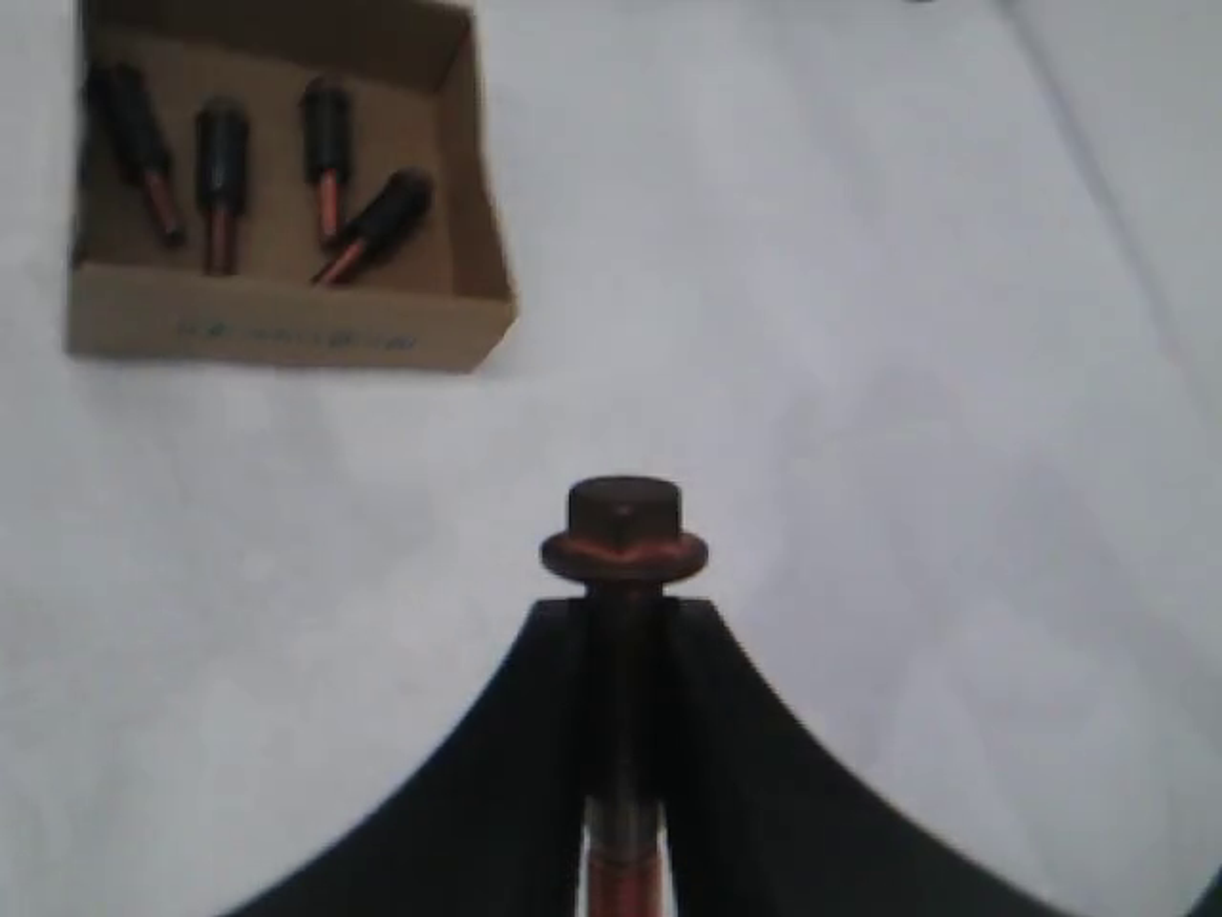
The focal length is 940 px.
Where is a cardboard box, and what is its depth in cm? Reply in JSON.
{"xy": [289, 335], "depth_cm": 35.9}
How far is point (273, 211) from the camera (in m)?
0.417
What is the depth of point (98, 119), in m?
0.382
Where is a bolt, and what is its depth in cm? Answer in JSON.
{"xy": [623, 547], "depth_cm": 10.6}
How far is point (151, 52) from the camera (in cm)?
40.2
